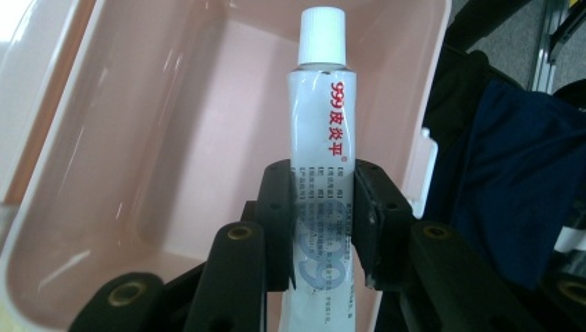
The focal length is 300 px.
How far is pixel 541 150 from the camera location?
32.6cm

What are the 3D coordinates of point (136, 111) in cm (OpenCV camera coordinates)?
(-10.5, -3.6, 20.1)

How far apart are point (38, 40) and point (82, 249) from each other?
0.11 m

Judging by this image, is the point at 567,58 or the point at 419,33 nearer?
the point at 419,33

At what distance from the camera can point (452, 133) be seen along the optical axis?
35.0 cm

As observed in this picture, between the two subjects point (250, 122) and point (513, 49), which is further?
point (513, 49)

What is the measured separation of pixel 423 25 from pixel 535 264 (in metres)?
0.28

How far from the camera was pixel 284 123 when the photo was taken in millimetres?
263

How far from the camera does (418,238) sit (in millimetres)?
69

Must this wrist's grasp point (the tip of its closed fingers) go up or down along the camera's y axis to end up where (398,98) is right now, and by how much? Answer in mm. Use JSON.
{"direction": "up", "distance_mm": 47}

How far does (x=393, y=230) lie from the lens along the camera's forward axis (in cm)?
7.5

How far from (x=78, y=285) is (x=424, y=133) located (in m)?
0.19

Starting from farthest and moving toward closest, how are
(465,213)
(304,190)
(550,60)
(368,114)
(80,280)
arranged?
(550,60) → (465,213) → (368,114) → (80,280) → (304,190)

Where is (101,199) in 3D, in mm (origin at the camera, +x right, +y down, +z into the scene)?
(-119, 22, 186)

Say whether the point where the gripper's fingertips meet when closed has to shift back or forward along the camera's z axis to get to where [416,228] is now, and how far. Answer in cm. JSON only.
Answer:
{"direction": "back", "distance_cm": 4.0}

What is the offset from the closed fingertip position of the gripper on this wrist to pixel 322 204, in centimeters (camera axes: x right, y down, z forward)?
(-0.1, 0.6, -1.6)

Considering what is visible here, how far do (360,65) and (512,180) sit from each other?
0.21 meters

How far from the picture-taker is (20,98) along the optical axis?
126 millimetres

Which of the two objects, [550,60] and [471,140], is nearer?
[471,140]

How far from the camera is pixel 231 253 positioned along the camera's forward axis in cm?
6.4

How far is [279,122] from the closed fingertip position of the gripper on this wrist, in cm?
15.8

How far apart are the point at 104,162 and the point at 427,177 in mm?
183

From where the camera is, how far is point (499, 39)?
123.9cm

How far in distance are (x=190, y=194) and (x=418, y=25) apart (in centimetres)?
20.4

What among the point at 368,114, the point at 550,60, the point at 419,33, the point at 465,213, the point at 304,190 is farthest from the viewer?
the point at 550,60

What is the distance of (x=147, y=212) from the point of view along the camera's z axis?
0.24m

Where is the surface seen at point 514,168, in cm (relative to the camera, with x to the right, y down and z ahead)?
(24.3, 0.3, 32.3)
